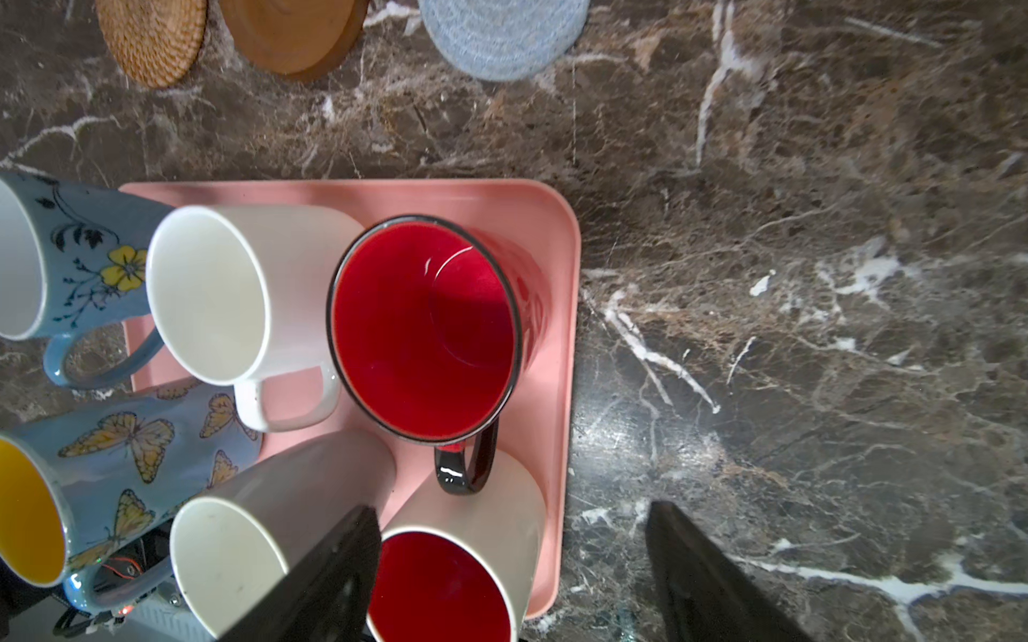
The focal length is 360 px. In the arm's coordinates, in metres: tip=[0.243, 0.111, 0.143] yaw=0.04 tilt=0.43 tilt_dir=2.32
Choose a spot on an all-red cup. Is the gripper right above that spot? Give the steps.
All-red cup: at (423, 328)
Where the gripper would land: (569, 380)
Error right in the picture ≈ -0.087 m
Error up in the picture ≈ 0.027 m
Picture right, in the arm's axes = (cos(yaw), sin(yaw)) = (cos(0.04), sin(0.04)) = (0.999, 0.040)
Picture up, in the arm's axes = (-sin(yaw), cos(yaw)) = (-0.040, 0.999)
Move = error right × picture right + error up × picture up = -0.087 × (0.999, 0.040) + 0.027 × (-0.040, 0.999) = (-0.088, 0.023) m
Goal = tip + move = (0.243, 0.111) + (-0.088, 0.023) = (0.155, 0.134) m
Length of the move = √((-0.088)² + 0.023²) = 0.091 m
Lined up (within 0.02 m)? 0.091 ≥ 0.02, so no
